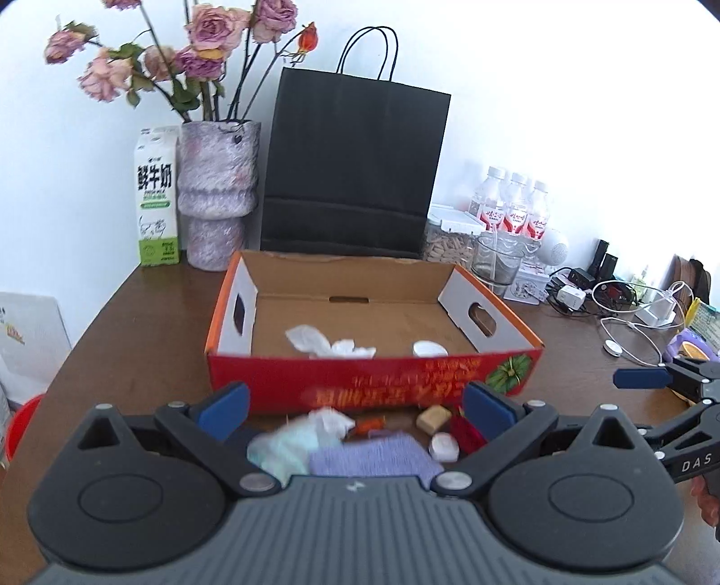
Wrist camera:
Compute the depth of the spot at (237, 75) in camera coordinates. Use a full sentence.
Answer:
The spot at (237, 75) appears at a camera distance of 44.1 cm.
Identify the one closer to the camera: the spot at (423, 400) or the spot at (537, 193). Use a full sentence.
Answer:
The nearer to the camera, of the spot at (423, 400) and the spot at (537, 193), is the spot at (423, 400).
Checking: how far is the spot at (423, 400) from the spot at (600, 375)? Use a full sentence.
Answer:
The distance separating the spot at (423, 400) and the spot at (600, 375) is roughly 33.9 cm.
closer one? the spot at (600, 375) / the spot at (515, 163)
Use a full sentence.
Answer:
Of the spot at (600, 375) and the spot at (515, 163), the shallower in depth is the spot at (600, 375).
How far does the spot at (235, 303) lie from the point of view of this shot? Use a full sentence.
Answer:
The z-distance from the camera to the spot at (235, 303) is 34.9 cm.
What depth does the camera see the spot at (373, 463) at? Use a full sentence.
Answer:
The distance between the lens and the spot at (373, 463) is 22.0 cm.
